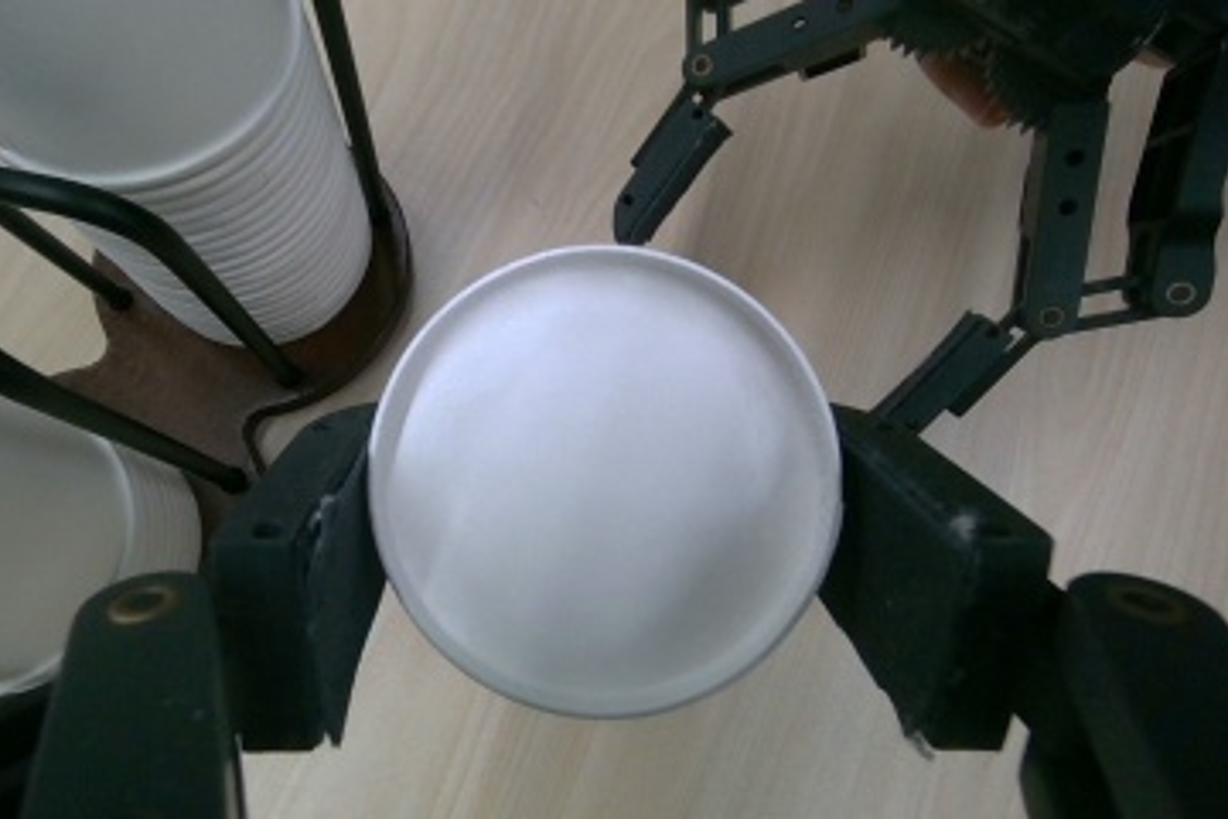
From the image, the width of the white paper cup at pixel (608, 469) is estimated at 55 mm.
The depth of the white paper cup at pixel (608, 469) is 88 mm.
